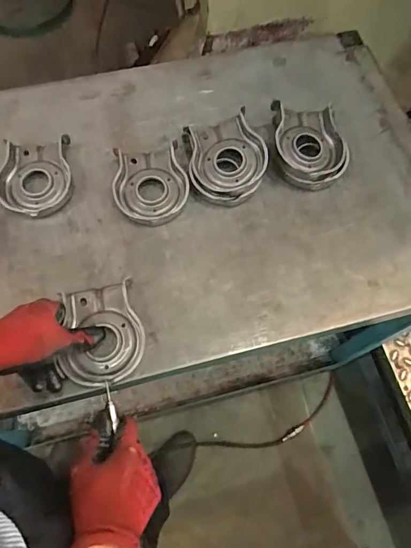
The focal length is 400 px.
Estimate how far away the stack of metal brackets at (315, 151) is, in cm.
59.2
